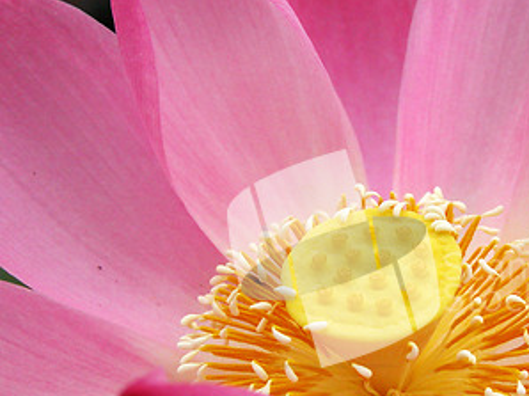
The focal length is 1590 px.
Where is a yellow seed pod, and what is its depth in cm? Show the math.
Position in the image: (370, 281)
Edges: (288, 309), (460, 249)
Apparent size = √((460 − 288)² + (309 − 249)²) = 182 px
Physical size ≈ 3.3 cm
Depth = focal length × physical size ÷ apparent size = 1590 × 3.3 ÷ 182 = 28.8 cm
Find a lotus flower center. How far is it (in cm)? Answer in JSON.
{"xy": [389, 336], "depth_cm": 27.7}
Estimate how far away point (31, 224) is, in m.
0.289
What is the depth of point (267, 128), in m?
0.307
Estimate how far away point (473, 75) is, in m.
0.312
